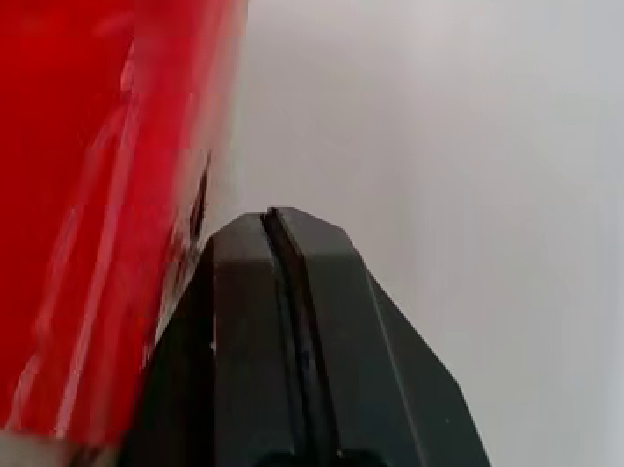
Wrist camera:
| deeper object, point (87,273) vs point (417,151) | point (417,151) |
| deeper object, point (417,32) vs point (273,350) | point (417,32) |
| deeper object, point (164,234) vs point (587,260) | point (587,260) |
| point (399,209) depth (from camera) | 151 mm |
| Euclidean distance point (273,350) to point (417,32) | 121 mm |
